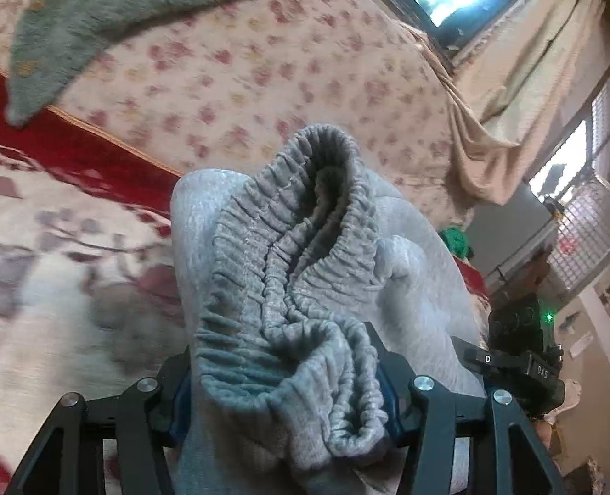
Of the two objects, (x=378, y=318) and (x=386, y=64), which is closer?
(x=378, y=318)

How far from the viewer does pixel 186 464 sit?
0.206 ft

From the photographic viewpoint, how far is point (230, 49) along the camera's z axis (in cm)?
36.7

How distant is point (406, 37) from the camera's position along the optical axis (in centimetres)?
50.6

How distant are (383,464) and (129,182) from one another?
1.371ft

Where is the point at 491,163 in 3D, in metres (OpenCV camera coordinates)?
(0.584, -0.261, 0.709)

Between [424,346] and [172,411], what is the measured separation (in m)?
0.12

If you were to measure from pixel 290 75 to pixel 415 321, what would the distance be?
460 mm

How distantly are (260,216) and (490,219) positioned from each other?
1276 millimetres

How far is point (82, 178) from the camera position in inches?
10.95

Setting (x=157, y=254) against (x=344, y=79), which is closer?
(x=157, y=254)

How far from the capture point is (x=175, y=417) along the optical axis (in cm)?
6.2

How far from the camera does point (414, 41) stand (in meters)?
0.56

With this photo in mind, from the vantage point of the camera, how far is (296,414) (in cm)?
6.3

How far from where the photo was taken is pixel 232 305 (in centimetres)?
9.0

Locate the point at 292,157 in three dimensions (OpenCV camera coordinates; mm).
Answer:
(-4, -33, 99)

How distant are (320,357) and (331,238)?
44 mm

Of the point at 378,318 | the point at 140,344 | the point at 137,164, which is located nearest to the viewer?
the point at 378,318

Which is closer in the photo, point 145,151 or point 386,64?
point 145,151

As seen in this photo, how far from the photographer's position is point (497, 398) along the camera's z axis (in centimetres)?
6.3

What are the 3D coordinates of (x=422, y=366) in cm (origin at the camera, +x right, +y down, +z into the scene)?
(6.1, 6.0, 12.7)

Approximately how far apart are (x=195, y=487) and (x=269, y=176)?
0.363 feet

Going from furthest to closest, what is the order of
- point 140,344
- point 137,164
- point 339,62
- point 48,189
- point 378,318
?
1. point 339,62
2. point 137,164
3. point 48,189
4. point 140,344
5. point 378,318
